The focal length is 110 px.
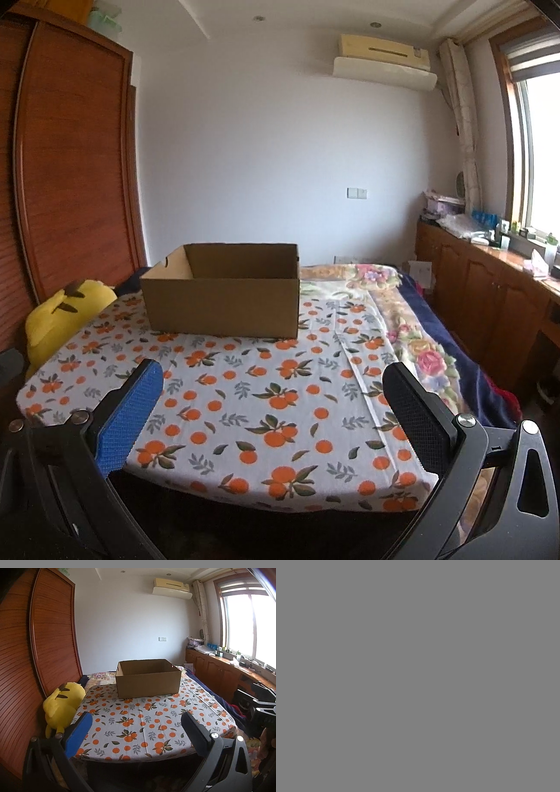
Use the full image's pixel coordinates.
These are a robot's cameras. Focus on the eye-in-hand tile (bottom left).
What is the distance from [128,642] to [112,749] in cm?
208.3

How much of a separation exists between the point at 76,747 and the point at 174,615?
8.243 feet

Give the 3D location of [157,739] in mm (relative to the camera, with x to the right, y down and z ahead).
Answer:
(64, 178, 291)

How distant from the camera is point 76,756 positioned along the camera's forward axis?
0.740ft

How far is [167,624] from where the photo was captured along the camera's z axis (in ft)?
6.444

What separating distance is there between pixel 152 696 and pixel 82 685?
85.1 centimetres

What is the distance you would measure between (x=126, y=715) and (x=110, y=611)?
83.34 inches

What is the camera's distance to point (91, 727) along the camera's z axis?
13.22 inches

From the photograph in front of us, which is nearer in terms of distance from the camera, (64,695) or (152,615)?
(64,695)

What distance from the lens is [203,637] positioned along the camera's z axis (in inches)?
76.40

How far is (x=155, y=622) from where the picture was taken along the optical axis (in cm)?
193.5

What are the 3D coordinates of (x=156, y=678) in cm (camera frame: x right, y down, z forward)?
(8.6, -1.7, 46.4)

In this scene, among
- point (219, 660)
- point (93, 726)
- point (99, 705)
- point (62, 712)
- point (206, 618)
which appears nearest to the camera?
point (93, 726)

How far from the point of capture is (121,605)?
171.1cm

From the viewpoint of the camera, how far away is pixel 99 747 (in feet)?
0.859

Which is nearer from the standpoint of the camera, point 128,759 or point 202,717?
point 128,759

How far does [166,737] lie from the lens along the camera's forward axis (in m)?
0.293
